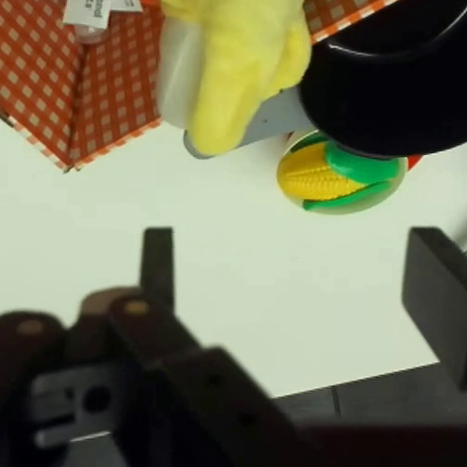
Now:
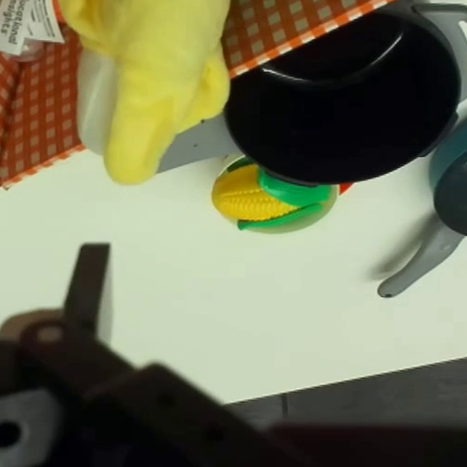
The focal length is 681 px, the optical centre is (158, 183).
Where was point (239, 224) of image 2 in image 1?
[305, 204]
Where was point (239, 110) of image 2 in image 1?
[311, 84]
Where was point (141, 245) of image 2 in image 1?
[200, 232]
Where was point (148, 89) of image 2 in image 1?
[236, 53]
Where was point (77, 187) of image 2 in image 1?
[137, 173]
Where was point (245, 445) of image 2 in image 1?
on the gripper
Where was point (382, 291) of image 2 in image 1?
hidden
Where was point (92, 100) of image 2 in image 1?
[175, 69]
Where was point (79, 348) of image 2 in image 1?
on the gripper
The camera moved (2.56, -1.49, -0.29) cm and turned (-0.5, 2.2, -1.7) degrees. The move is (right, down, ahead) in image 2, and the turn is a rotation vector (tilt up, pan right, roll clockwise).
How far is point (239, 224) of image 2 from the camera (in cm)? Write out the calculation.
Match in image 1: (305, 204)
Lens distortion: small
Corrected for the turn = (305, 204) rotated by (0.5, -2.2, 1.7) degrees = (277, 202)
Shift in x = 277 - 239 = 38 px
Pixels from centre = 277 - 158 = 119 px
Depth = (focal length × move right - pixels from centre × move ahead) / shift = (681 × 2.56 - 119 × (-0.29)) / 38 = (1743.36 - (-34.51)) / 38 = 1777.87 / 38 = 46.8 cm
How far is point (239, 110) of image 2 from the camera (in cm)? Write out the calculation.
Match in image 1: (311, 84)
Lens distortion: small
Corrected for the turn = (311, 84) rotated by (0.5, -2.2, 1.7) degrees = (287, 83)
Shift in x = 287 - 239 = 48 px
Pixels from centre = 287 - 158 = 129 px
Depth = (focal length × move right - pixels from centre × move ahead) / shift = (681 × 2.56 - 129 × (-0.29)) / 48 = (1743.36 - (-37.41)) / 48 = 1780.77 / 48 = 37.1 cm
